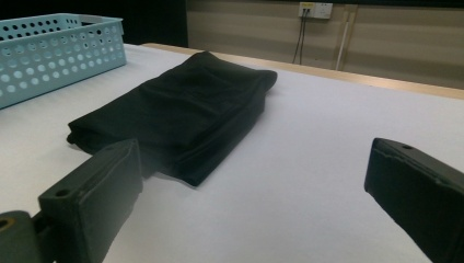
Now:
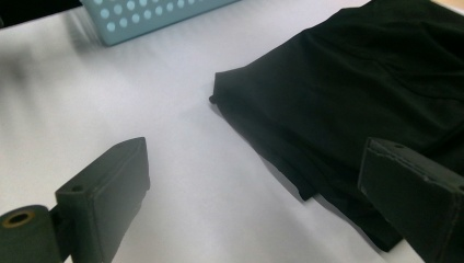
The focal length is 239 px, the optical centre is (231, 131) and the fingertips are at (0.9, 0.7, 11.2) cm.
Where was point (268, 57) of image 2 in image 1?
[114, 103]
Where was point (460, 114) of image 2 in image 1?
[228, 106]
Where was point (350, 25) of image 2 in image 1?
[169, 75]
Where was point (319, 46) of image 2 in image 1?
[151, 90]
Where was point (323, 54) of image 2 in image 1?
[153, 94]
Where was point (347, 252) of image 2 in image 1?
[174, 195]
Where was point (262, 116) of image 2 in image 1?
[110, 137]
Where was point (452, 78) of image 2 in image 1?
[226, 91]
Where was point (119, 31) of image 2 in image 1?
out of view
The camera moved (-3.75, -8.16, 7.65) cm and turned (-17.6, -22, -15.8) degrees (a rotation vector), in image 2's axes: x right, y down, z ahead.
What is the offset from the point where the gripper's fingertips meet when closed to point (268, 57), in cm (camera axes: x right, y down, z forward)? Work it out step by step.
Match in image 1: (114, 103)
Lens distortion: small
With the camera's turn undone = (114, 103) rotated by (17.6, 22, 15.8) degrees = (229, 11)
Parallax in y = 11 - 57 = -46 px
Pixels from centre = 11 - 131 = -120 px
Depth = (focal length * move down - pixels from centre * move ahead) / parallax = (239 * (-8.16) - (-120) * 7.65) / (-46) = (-1950.24 - (-918)) / (-46) = -1032.24 / (-46) = 22.4 cm
Right of the camera = (x - centre x) * depth / focal length = (268 - 231) * 22.4 / 239 = 3.5 cm
Down from the camera = (y - centre y) * depth / focal length = (57 - 131) * 22.4 / 239 = -6.9 cm
Offset = (right, down, depth) - fingertips = (3.5, -6.9, 22.4) - (0.9, 0.7, 11.2) = (2.6, -7.6, 11.2) cm
Between the fingers? no
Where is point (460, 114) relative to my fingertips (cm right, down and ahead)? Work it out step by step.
Match in image 1: (228, 106)
Lens distortion: small
With the camera's turn undone = (228, 106) rotated by (17.6, 22, 15.8) degrees = (348, 36)
Parallax in x = 348 - 460 = -112 px
Pixels from centre = 348 - 231 = 117 px
Depth = (focal length * move right - pixels from centre * move ahead) / parallax = (239 * (-3.75) - 117 * 7.65) / (-112) = (-896.25 - 895.05) / (-112) = -1791.3 / (-112) = 16.0 cm
Right of the camera ~ 15.5 cm
Down from the camera ~ -1.1 cm
Offset = (right, down, depth) - fingertips = (15.5, -1.1, 16.0) - (0.9, 0.7, 11.2) = (14.6, -1.8, 4.8) cm
Between the fingers? no
